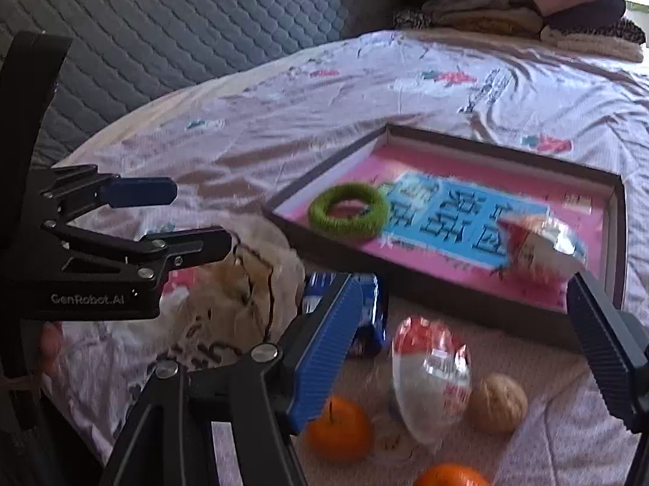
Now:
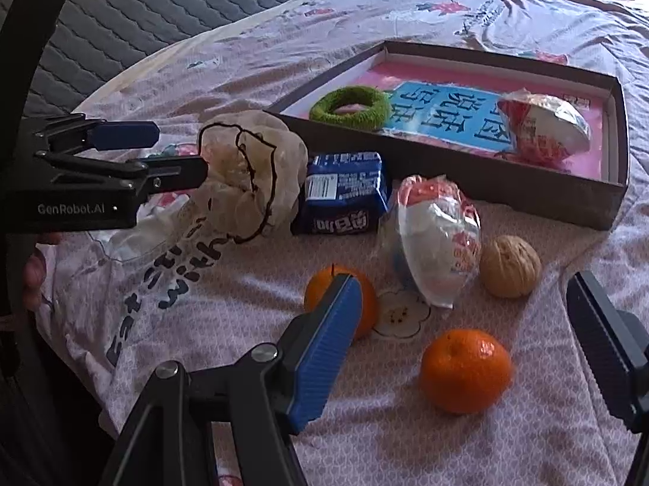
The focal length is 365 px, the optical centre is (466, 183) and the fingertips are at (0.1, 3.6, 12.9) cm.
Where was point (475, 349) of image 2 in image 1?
out of view
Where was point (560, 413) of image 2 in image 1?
out of view
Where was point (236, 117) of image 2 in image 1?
[235, 221]
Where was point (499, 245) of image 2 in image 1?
[488, 388]
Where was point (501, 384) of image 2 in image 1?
out of view
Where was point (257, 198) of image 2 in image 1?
[255, 316]
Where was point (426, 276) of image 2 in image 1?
[417, 421]
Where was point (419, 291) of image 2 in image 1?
[410, 432]
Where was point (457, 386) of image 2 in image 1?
out of view
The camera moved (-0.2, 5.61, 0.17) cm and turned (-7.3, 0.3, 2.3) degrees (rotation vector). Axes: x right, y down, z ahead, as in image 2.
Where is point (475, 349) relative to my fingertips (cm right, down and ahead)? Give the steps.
In image 1: out of view, so can't triangulate
Depth ≈ 14.3 cm
Right of the camera ≈ 0.4 cm
Down from the camera ≈ 7.0 cm
From the fingertips = (right, down, depth) - fingertips = (0.4, 7.0, 14.3) - (0.1, 3.6, 12.9) = (0.3, 3.4, 1.4) cm
Between the fingers? no
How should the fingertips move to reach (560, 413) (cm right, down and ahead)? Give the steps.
In image 1: out of view, so can't triangulate
Depth ≈ 13.9 cm
Right of the camera ≈ 4.3 cm
Down from the camera ≈ 10.5 cm
From the fingertips = (right, down, depth) - fingertips = (4.3, 10.5, 13.9) - (0.1, 3.6, 12.9) = (4.2, 6.9, 1.0) cm
Between the fingers? no
